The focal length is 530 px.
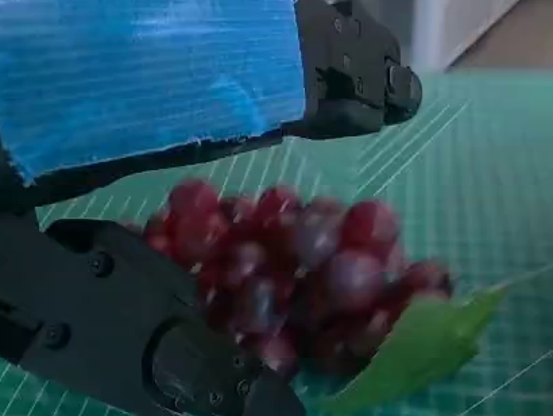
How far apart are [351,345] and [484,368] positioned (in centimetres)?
5.9

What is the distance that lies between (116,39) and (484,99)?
0.993ft

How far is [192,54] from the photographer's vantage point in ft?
0.224

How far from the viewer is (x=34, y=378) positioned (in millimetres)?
204

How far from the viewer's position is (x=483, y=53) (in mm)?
2099

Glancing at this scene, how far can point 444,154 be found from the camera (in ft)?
0.927

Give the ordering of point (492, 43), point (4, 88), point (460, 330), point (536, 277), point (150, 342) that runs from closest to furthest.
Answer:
point (4, 88)
point (150, 342)
point (460, 330)
point (536, 277)
point (492, 43)

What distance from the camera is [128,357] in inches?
3.49

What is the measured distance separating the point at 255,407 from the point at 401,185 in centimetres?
18.0

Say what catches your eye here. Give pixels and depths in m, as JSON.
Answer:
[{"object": "grapes", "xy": [287, 270], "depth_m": 0.169}]

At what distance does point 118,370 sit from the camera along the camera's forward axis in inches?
3.44

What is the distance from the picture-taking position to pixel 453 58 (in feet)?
6.438

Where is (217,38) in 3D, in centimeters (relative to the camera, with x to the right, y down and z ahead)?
(-0.8, -2.2, 7.1)

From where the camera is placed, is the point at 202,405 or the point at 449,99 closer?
the point at 202,405

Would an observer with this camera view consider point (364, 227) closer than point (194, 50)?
No

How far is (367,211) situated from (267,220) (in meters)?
0.036

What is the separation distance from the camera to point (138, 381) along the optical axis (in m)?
0.090

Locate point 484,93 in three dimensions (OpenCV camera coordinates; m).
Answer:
(0.131, -0.072, 0.327)
